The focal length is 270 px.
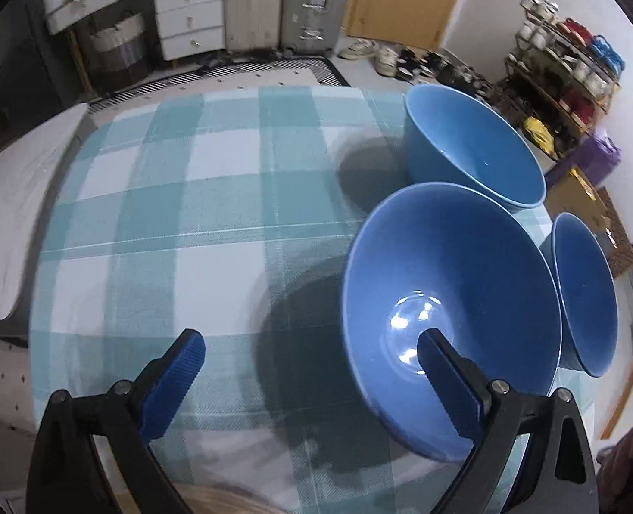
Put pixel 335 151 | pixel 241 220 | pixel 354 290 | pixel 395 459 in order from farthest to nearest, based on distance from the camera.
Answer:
pixel 335 151, pixel 241 220, pixel 395 459, pixel 354 290

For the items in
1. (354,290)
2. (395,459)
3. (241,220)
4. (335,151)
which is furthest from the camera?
(335,151)

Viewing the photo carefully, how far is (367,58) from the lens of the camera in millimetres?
1286

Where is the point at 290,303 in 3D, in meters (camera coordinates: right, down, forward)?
(-0.019, 0.034, 0.194)

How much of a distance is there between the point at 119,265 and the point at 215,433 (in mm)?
159

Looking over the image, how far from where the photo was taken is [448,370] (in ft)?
0.264

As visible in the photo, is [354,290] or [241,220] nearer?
[354,290]

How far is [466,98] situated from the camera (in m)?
0.225

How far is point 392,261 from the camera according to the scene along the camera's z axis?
0.167 metres

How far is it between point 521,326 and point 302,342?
169 millimetres

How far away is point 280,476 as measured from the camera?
13.8 cm

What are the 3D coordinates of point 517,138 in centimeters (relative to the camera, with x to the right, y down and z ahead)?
(22.9, -13.3, 21.3)

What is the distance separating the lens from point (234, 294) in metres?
0.191

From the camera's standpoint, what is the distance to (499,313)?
0.171 m

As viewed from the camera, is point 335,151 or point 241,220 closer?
point 241,220

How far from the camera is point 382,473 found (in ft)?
0.475

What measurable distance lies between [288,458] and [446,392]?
0.131 metres

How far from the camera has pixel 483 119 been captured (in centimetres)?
23.1

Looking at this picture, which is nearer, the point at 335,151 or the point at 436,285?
the point at 436,285

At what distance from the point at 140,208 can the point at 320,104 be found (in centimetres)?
24.9

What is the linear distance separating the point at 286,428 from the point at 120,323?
0.500 ft

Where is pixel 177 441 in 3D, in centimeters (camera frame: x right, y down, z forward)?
(-9.9, 13.3, 13.6)

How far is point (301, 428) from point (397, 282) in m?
0.124
